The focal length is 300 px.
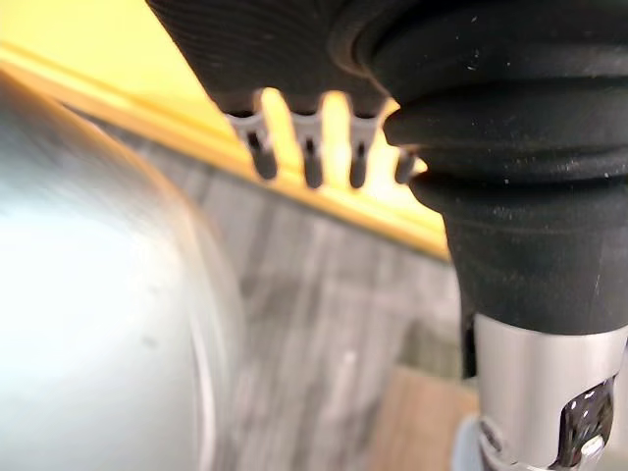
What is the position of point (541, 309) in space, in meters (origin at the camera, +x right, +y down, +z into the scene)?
(0.045, 0.013, 0.061)

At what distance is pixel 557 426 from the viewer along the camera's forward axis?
0.224 feet

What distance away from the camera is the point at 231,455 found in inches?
17.92

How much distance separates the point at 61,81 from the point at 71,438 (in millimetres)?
368

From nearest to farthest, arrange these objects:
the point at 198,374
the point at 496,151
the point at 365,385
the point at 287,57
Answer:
the point at 496,151
the point at 287,57
the point at 198,374
the point at 365,385

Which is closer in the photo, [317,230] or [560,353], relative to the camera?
[560,353]

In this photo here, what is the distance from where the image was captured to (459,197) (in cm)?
6.1

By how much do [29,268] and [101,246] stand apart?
0.062ft

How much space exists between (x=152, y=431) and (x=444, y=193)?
0.113m

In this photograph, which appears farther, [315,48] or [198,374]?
[198,374]

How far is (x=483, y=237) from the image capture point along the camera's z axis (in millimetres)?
62

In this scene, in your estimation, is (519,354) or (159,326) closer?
(519,354)

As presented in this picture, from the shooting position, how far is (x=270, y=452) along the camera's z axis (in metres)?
0.475

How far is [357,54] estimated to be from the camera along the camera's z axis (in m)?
0.065

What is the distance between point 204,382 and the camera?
0.393 ft

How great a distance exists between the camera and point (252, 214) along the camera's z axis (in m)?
0.524

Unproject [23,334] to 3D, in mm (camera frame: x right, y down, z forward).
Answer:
(-67, 20, 66)

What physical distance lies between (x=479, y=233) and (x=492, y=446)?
6.8cm

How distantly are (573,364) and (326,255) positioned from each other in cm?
50.1

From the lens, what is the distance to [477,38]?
0.045 meters

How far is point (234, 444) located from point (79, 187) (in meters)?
0.497

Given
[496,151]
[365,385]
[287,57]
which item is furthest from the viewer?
[365,385]

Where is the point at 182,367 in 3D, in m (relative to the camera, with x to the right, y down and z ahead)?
(-0.050, 0.044, 0.107)
